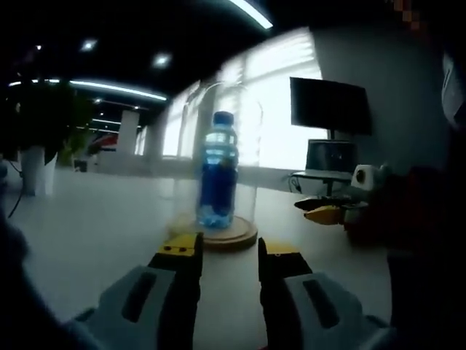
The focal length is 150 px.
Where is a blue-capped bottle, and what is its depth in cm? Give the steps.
Location: (219, 178)
Endpoints: (202, 168), (236, 171)
Size in the image = sqrt((236 - 202)**2 + (171 - 168)**2) = 34 px
True size ~ 5.9 cm
Depth = focal length * true size / size in the image = 150 * 5.9 / 34 = 26.0 cm
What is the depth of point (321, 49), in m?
1.132
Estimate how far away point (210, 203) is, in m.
0.262
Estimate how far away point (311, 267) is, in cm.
16.3
